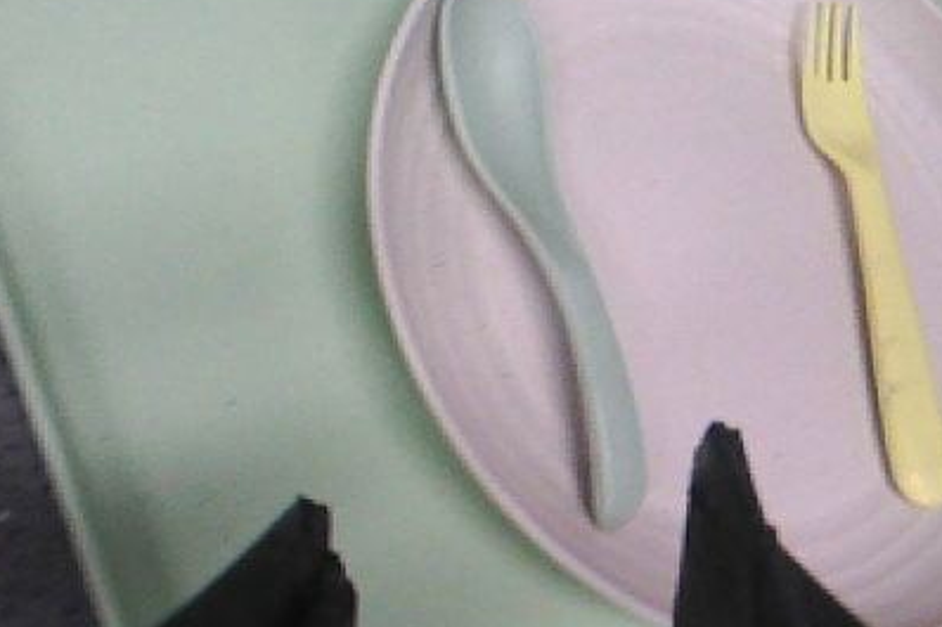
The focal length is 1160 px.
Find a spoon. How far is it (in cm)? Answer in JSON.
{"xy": [488, 43], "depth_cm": 30.0}
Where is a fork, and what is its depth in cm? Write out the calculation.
Position in the image: (836, 119)
Endpoints: (817, 6), (926, 505)
Apparent span = sqrt((926 - 817)^2 + (505 - 6)^2) = 511 px
True span ≈ 16.2 cm
Distance = focal length * true span / apparent span = 1160 * 16.2 / 511 = 36.8 cm
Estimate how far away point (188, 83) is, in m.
0.28
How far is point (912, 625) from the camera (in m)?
0.30
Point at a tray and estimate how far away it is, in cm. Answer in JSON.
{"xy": [147, 3], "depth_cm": 28.7}
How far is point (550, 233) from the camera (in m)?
0.30
